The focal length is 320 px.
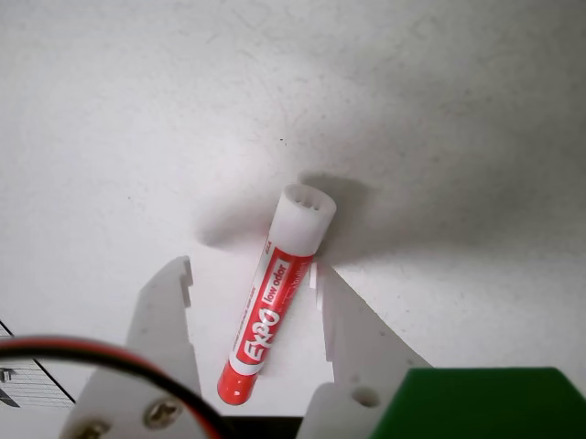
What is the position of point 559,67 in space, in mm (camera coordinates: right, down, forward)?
(87, -51, 101)

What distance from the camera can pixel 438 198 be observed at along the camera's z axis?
5.08 inches

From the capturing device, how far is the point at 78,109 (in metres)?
0.122

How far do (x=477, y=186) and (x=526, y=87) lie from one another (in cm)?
3.7

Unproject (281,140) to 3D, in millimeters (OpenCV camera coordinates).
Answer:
(-4, -32, 122)

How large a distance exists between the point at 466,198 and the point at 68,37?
0.159 m

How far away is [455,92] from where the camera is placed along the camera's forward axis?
10.8 cm

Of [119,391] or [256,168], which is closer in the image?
[119,391]

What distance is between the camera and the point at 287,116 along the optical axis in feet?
0.384

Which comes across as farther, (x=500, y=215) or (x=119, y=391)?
(x=500, y=215)

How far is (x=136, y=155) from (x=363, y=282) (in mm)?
116

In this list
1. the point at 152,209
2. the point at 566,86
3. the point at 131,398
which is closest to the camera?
the point at 131,398

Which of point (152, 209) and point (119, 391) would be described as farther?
point (152, 209)

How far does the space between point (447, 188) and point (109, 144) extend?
0.137 m

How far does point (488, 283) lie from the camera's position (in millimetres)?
149

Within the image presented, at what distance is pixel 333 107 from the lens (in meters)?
0.113

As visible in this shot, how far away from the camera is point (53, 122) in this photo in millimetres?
126

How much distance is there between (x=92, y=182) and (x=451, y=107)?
147 mm

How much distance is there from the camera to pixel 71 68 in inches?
4.50

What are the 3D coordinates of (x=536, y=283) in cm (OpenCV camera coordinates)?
(11.3, 2.8, 14.7)

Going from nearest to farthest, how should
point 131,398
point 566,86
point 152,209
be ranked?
point 131,398 < point 566,86 < point 152,209

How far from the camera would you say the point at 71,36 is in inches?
4.31

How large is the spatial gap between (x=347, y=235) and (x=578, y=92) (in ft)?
0.309
